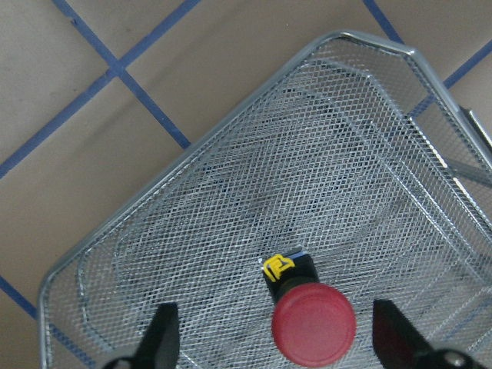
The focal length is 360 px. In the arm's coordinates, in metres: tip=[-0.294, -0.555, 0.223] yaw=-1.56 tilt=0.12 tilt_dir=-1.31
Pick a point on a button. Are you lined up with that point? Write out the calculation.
Button: at (310, 320)
Going straight down, the gripper lands at: (237, 225)
Error right in the picture ≈ 0.020 m
Error up in the picture ≈ -0.008 m
Picture right, in the arm's axes = (cos(yaw), sin(yaw)) = (cos(-1.56), sin(-1.56)) = (0.011, -1.000)
Picture up, in the arm's axes = (-sin(yaw), cos(yaw)) = (1.000, 0.011)
Move = error right · picture right + error up · picture up = 0.020 · (0.011, -1.000) + (-0.008) · (1.000, 0.011) = (-0.008, -0.020) m
Target = tip + move = (-0.294, -0.555) + (-0.008, -0.020) = (-0.302, -0.575) m
Distance to move = √((-0.008)² + (-0.020)²) = 0.022 m
Lined up (within 0.02 m)? 0.022 ≥ 0.02, so no
